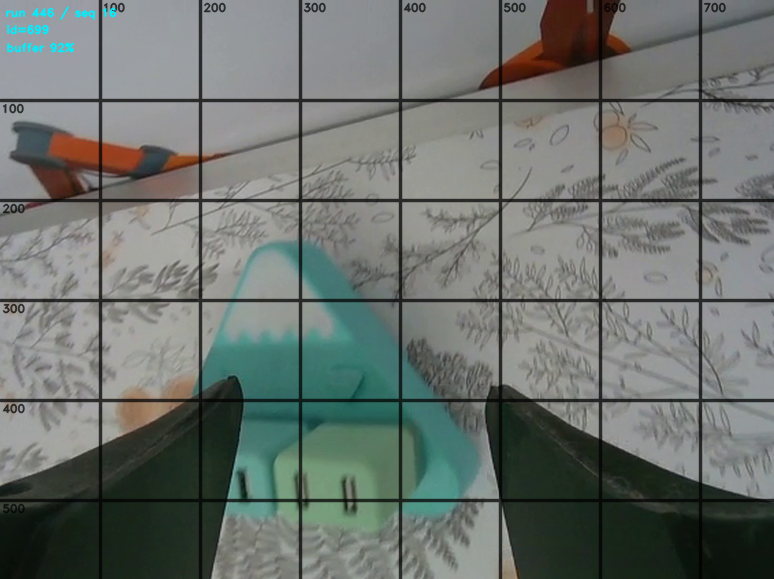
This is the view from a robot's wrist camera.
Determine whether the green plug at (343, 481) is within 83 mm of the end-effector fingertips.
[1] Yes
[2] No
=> 1
